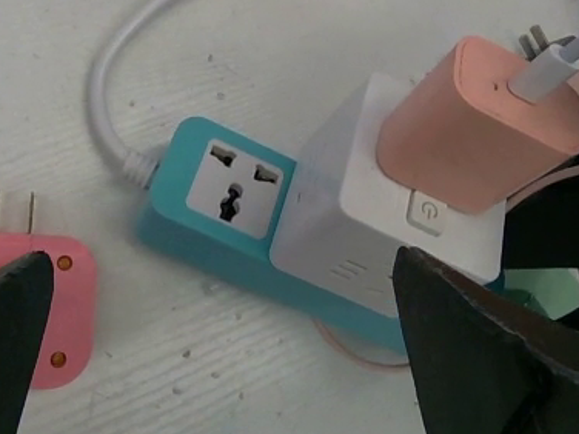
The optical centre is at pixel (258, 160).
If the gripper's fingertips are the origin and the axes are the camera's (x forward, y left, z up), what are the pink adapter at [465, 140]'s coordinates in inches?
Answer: (0.5, -2.5, 1.2)
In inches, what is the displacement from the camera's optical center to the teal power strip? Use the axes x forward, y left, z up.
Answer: (8.7, 1.3, -1.0)
